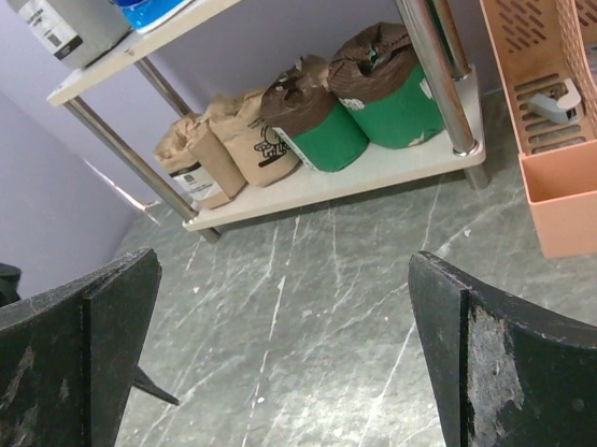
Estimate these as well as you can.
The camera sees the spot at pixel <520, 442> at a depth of 8.1 centimeters.
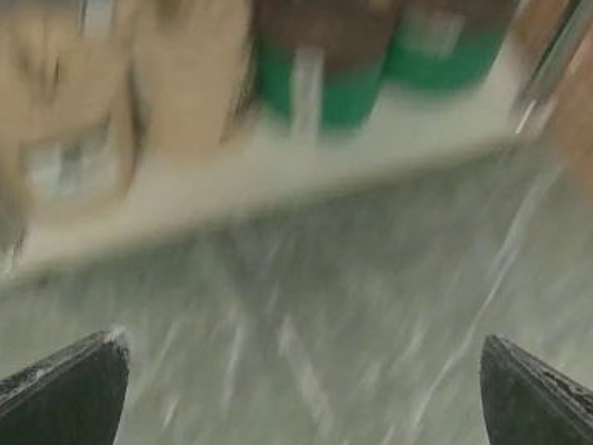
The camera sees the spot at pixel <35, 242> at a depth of 50.2 centimeters.
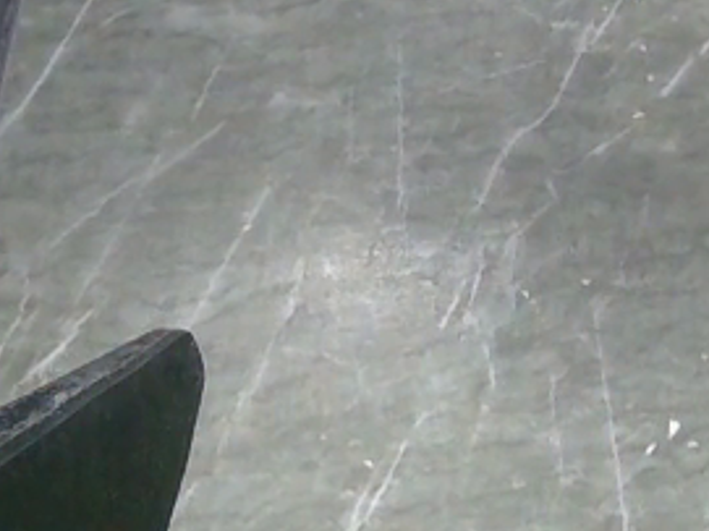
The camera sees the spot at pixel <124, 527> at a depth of 13.8 centimeters.
